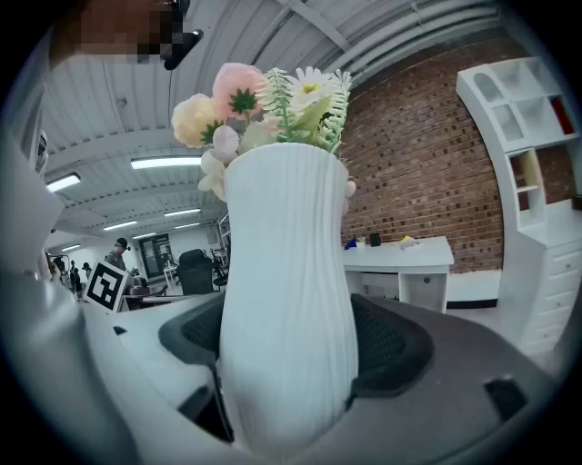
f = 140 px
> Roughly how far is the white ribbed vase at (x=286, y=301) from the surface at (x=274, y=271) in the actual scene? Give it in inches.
0.5
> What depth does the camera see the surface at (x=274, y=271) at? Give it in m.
0.054
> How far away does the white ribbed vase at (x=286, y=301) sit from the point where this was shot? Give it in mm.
51
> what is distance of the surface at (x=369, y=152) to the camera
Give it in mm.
1208
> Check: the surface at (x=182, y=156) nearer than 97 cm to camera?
No
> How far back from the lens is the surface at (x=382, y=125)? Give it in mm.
1026
